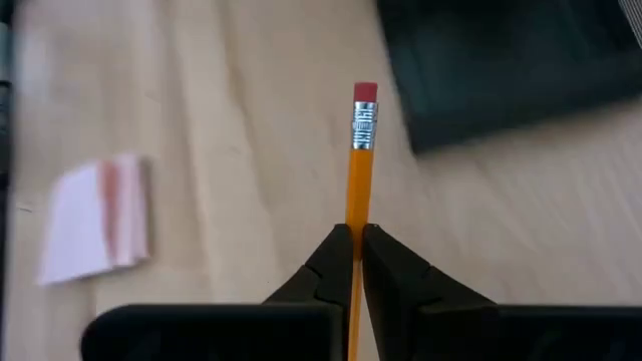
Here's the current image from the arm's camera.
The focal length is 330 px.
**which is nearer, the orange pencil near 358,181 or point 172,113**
orange pencil near 358,181

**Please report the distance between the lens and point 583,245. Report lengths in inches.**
5.4

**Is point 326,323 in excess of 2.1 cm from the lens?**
Yep.

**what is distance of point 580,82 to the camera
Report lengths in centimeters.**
15.0

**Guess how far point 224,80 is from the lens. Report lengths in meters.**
0.223

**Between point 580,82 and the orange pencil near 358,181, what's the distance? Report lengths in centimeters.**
12.7

